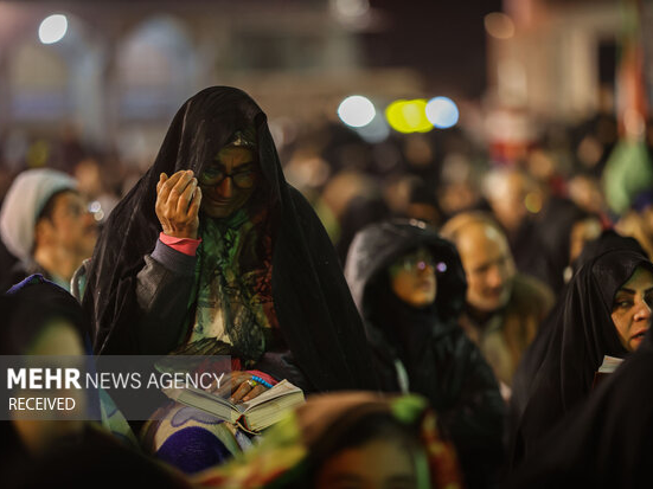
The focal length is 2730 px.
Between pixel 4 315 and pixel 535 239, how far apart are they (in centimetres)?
1349

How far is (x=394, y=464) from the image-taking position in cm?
625

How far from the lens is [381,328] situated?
12780 millimetres

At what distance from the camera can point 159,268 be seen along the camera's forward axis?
895 centimetres

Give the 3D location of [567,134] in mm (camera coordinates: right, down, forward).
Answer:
(3788, -1735, 42957)

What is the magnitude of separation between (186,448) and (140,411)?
0.59 m

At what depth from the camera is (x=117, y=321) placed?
29.4 ft

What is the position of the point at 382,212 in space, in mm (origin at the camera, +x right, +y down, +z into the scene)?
(441, -253, 21592)

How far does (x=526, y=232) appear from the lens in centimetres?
2160

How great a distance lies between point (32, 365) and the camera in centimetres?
713

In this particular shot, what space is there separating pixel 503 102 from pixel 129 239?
67.0 m

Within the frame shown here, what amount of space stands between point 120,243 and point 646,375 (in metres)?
3.10

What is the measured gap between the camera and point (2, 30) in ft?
241

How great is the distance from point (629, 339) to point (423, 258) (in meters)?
3.06

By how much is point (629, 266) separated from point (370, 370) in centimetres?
101

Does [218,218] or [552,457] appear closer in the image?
[552,457]

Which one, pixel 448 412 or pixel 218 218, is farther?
pixel 448 412

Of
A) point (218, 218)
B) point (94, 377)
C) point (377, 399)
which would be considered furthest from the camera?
point (218, 218)

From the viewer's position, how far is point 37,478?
608 centimetres

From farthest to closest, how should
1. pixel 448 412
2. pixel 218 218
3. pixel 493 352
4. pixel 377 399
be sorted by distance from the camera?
pixel 493 352 → pixel 448 412 → pixel 218 218 → pixel 377 399

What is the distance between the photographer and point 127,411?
355 inches

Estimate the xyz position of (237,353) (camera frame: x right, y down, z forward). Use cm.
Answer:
(-30, 37, 924)

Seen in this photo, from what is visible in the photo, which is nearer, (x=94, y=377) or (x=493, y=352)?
(x=94, y=377)
